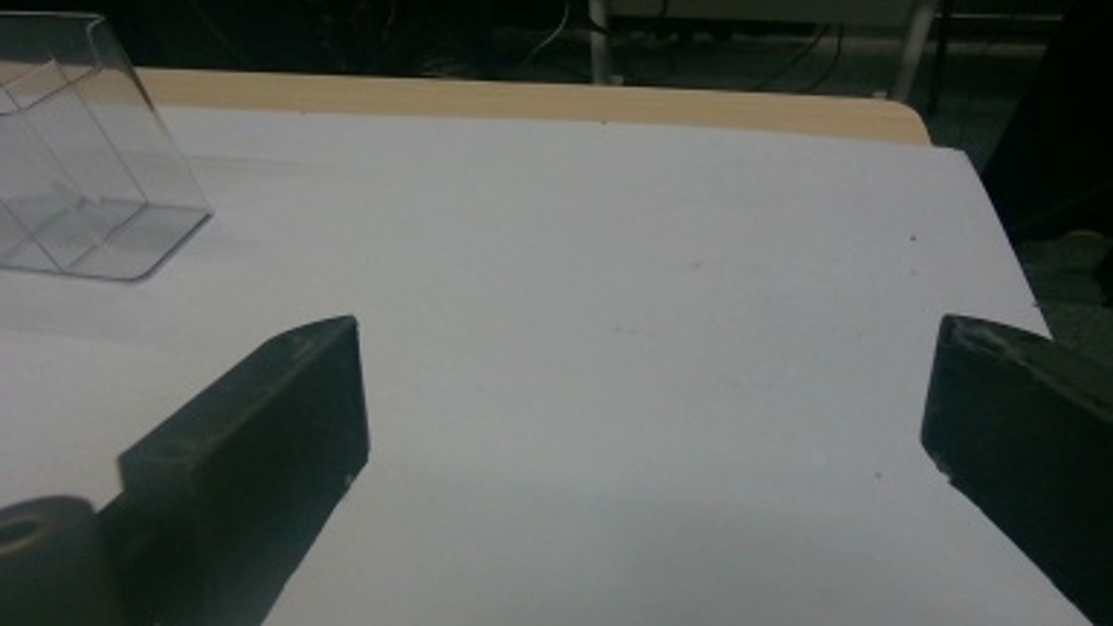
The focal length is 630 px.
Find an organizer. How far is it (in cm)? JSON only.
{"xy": [56, 160], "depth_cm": 24.1}
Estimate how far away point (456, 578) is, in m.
0.183
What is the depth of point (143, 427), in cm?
22.7
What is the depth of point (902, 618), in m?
0.170
